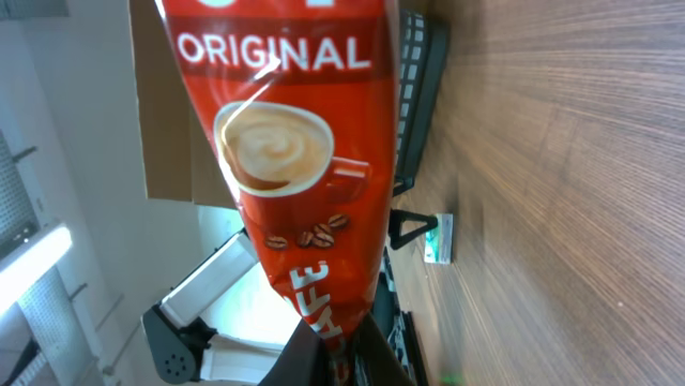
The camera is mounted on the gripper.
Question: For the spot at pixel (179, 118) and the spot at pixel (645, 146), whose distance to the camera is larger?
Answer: the spot at pixel (179, 118)

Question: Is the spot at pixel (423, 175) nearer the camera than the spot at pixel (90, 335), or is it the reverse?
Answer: the spot at pixel (423, 175)

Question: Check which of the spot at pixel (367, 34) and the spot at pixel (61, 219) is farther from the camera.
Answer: the spot at pixel (61, 219)

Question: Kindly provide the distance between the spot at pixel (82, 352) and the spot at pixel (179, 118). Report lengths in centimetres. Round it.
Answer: 275 centimeters

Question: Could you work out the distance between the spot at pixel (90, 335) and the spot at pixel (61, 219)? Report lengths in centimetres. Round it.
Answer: 99 centimeters

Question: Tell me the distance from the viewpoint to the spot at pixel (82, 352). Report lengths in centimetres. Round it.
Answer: 270 centimeters

